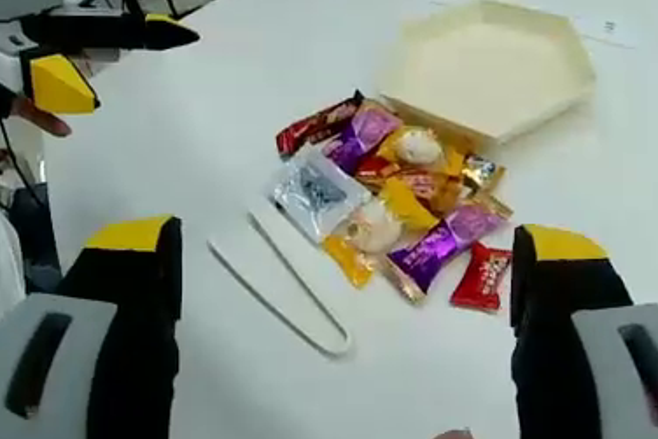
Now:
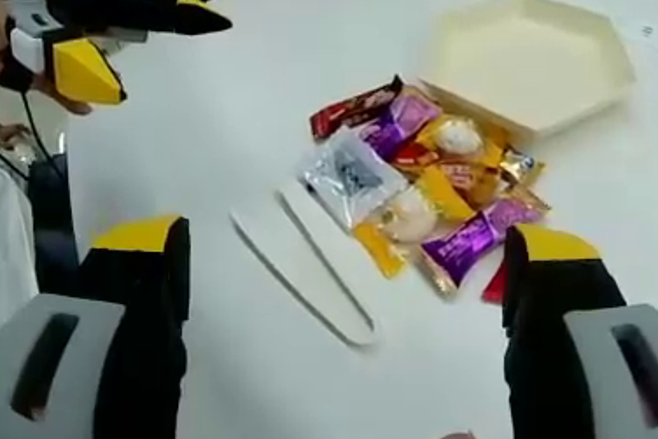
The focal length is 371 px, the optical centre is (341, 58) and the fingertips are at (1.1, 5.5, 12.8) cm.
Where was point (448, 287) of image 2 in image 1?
[416, 294]
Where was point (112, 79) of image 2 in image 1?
[87, 89]
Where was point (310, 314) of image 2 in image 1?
[285, 327]
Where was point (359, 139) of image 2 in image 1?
[322, 155]
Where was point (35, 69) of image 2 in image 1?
[15, 88]
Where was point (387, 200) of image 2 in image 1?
[352, 213]
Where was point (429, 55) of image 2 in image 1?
[390, 66]
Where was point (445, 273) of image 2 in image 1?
[411, 281]
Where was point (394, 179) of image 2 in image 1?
[358, 192]
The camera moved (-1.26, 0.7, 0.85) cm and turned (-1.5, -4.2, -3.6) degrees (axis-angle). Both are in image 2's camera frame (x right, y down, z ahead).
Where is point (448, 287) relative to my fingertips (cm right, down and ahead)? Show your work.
Same point in image 1: (416, 294)
Lens distortion: too large to triangulate
Depth: about 17.9 cm
Right of the camera: about 6.2 cm
Down from the camera: about 13.4 cm
From the fingertips = (right, down, depth) - fingertips = (6.2, 13.4, 17.9) - (1.1, 5.5, 12.8) = (5.1, 7.9, 5.1) cm
Between the fingers? no
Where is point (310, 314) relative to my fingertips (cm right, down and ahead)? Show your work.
Same point in image 1: (285, 327)
Lens distortion: too large to triangulate
Depth: about 18.9 cm
Right of the camera: about -2.0 cm
Down from the camera: about 15.9 cm
From the fingertips = (right, down, depth) - fingertips = (-2.0, 15.9, 18.9) - (1.1, 5.5, 12.8) = (-3.1, 10.4, 6.1) cm
Between the fingers? no
